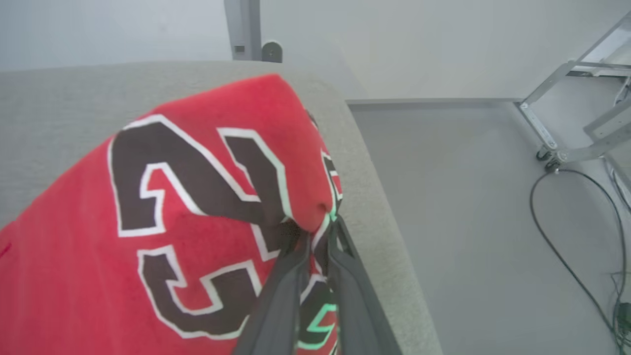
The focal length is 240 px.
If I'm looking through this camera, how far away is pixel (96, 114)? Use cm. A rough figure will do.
Relative to the camera, pixel (96, 114) sits at a depth of 23 cm.
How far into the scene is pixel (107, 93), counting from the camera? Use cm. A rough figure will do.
The camera sees pixel (107, 93) at a depth of 24 cm.
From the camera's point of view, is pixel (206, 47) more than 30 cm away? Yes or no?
Yes.
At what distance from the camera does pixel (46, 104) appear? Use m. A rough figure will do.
The depth of pixel (46, 104) is 0.22 m.
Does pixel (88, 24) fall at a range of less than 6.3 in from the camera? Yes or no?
No.
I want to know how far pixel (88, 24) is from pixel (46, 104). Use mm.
Pixel (88, 24) and pixel (46, 104) sit about 213 mm from each other.
